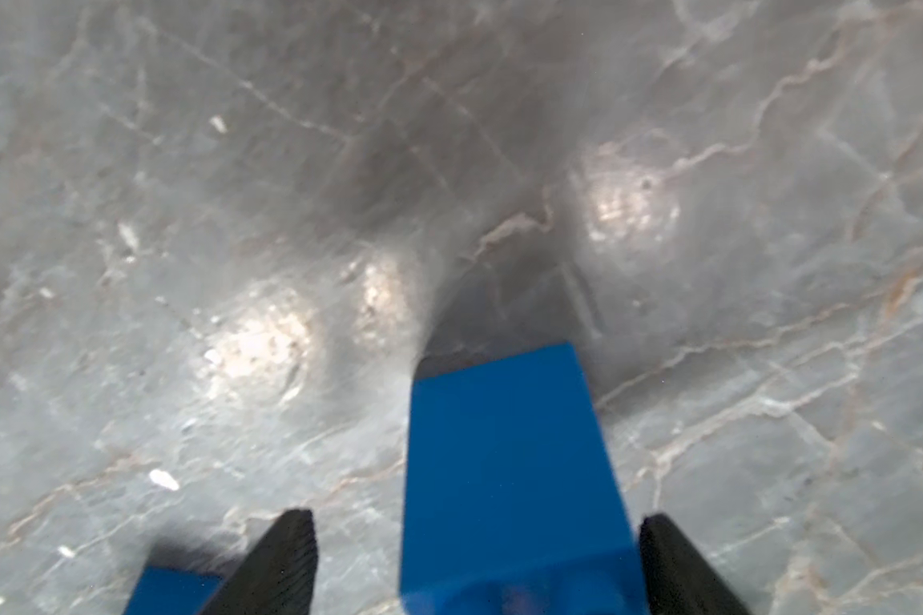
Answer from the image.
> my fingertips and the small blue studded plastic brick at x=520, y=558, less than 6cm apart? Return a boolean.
true
